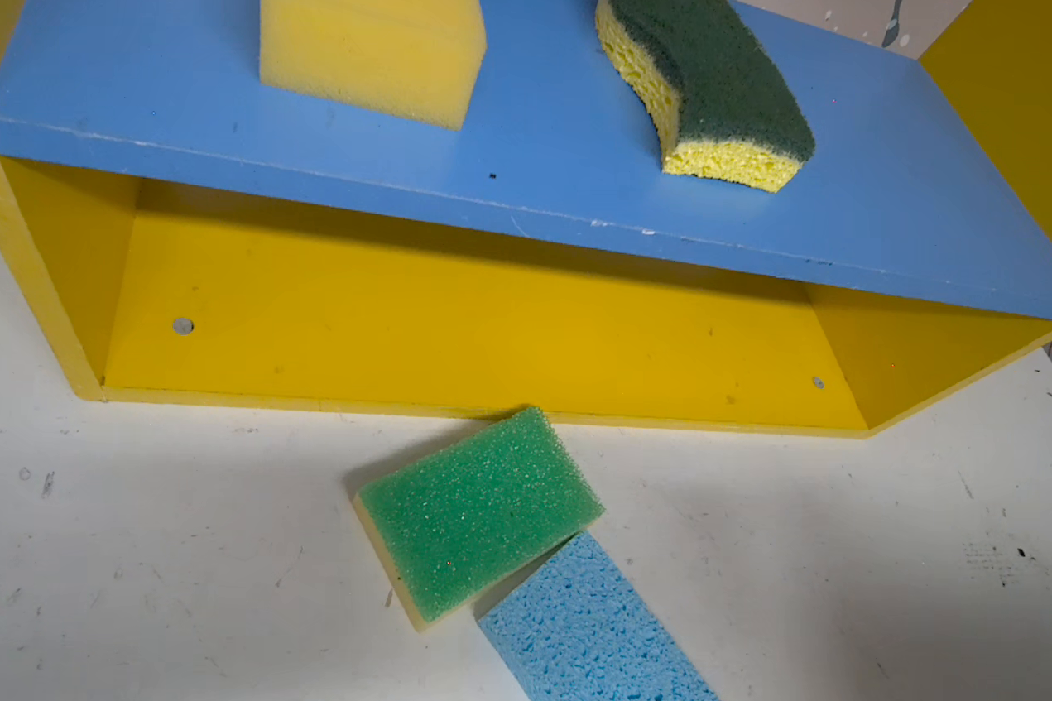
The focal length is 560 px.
| breadth of the green sponge seen at (475, 511) (centimeters) | 6.9 |
| farther target (the light blue sponge seen at (601, 678), the wavy scourer) | light blue sponge |
| physical length of the green sponge seen at (475, 511) (centimeters) | 11.7 |
